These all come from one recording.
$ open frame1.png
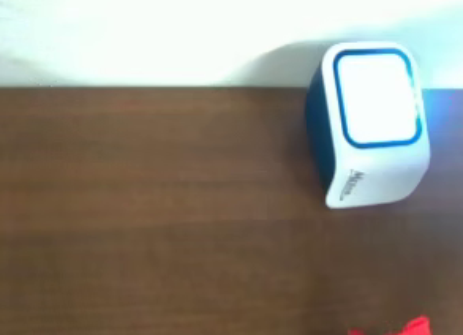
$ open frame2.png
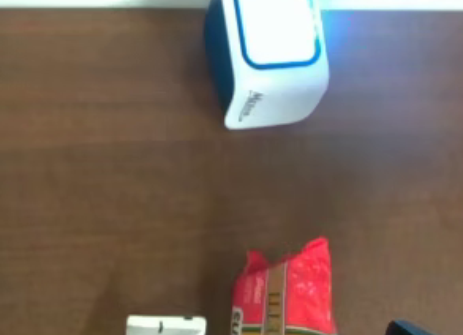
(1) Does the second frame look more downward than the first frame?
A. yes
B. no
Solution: A. yes
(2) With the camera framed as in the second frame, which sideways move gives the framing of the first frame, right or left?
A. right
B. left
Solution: B. left
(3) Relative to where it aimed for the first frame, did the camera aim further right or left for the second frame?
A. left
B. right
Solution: B. right
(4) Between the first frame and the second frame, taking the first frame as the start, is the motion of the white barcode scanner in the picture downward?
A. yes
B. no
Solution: B. no
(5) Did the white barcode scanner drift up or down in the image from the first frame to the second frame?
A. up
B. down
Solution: A. up
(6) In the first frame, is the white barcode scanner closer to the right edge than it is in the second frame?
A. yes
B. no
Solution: A. yes
